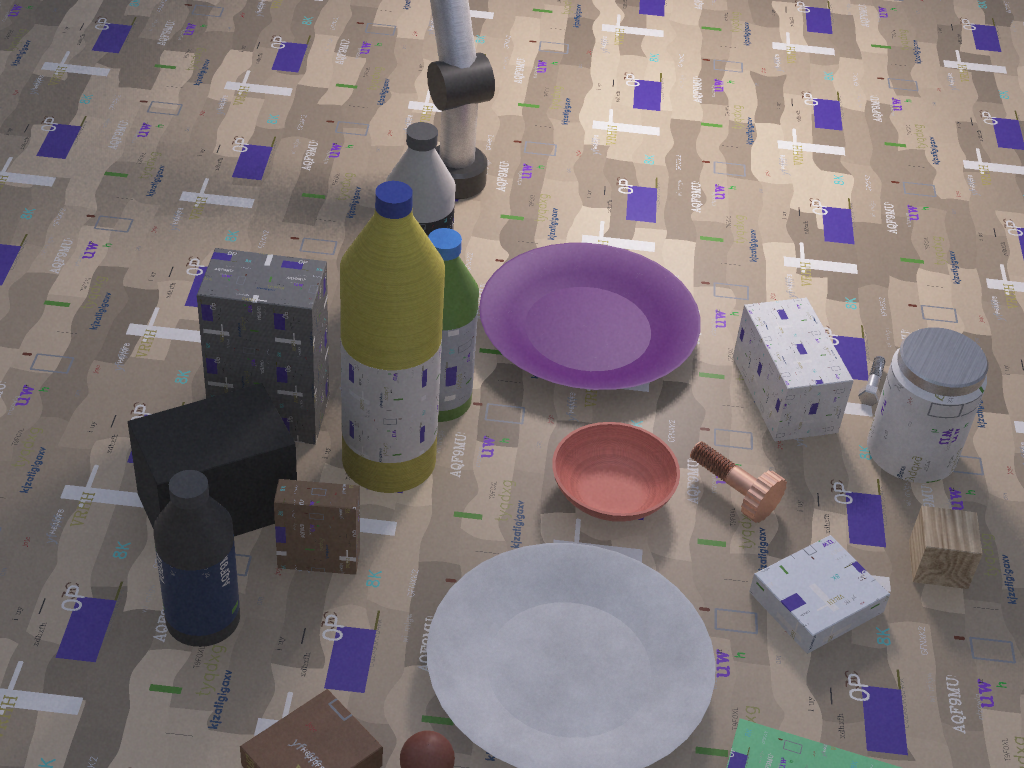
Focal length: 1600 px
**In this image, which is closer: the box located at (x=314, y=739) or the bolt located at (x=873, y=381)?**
The box

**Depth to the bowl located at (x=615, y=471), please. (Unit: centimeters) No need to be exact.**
150 cm

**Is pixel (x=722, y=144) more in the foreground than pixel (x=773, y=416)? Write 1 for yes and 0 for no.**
0

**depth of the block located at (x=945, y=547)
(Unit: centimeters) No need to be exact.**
140 cm

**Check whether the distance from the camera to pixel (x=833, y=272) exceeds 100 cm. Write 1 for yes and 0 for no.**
1

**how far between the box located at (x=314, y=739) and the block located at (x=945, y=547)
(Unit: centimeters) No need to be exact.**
57 cm

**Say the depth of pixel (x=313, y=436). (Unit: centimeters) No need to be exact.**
150 cm

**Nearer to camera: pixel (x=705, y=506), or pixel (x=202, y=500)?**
Pixel (x=202, y=500)

